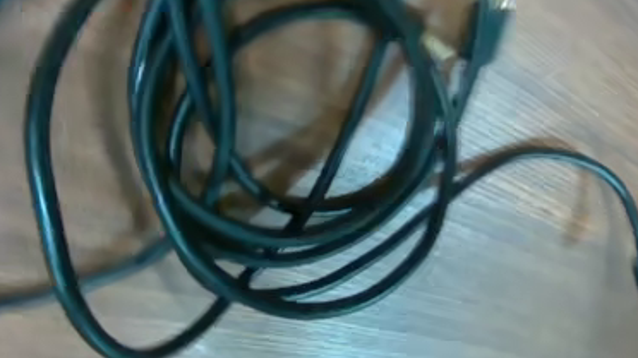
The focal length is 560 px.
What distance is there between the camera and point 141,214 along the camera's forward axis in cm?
19.8

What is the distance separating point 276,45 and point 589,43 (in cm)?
15.2

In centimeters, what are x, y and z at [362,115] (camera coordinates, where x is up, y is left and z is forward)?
(2.4, -1.7, 21.7)

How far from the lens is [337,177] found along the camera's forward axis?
0.23 m

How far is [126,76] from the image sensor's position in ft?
0.58

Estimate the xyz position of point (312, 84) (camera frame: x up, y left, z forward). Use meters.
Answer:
(0.034, 0.002, 0.204)

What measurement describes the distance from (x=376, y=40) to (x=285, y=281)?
0.346 ft

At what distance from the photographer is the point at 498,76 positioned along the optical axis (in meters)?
0.24

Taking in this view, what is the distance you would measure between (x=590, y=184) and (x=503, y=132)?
81 mm

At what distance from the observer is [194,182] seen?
0.662 ft

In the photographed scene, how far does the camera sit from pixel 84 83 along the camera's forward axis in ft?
0.57

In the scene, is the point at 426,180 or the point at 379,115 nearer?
the point at 379,115

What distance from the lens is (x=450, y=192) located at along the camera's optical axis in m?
0.24

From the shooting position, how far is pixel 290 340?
25.2 cm

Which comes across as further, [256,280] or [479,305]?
[479,305]

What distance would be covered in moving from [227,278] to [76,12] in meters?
0.10

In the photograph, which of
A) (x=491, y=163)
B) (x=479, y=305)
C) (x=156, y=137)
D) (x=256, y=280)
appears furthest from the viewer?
(x=479, y=305)

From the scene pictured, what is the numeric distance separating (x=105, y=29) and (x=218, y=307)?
11.2 centimetres

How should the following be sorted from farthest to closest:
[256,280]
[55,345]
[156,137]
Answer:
[256,280]
[55,345]
[156,137]

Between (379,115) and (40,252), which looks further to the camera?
(379,115)

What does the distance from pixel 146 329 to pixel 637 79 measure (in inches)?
10.27

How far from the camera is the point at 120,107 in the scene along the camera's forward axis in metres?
0.18

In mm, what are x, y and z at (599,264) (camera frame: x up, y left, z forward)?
(-53, -175, 333)
